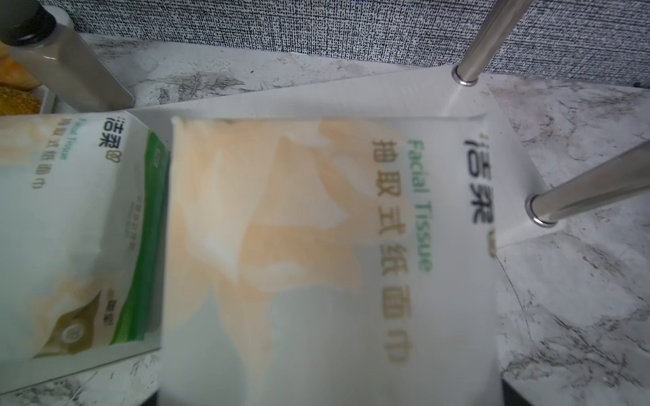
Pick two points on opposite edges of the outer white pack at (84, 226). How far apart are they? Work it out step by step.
Actual size ≈ 13.1 cm
Edges: (84, 114), (84, 349)
Apparent size = 349 - 114 = 235 px
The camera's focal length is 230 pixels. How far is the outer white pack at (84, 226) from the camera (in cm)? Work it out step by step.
Distance from the camera = focal length * actual size / apparent size = 230 * 13.1 / 235 = 12.8 cm
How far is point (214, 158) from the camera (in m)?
0.064
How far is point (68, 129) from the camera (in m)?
0.139
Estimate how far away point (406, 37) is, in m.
0.362
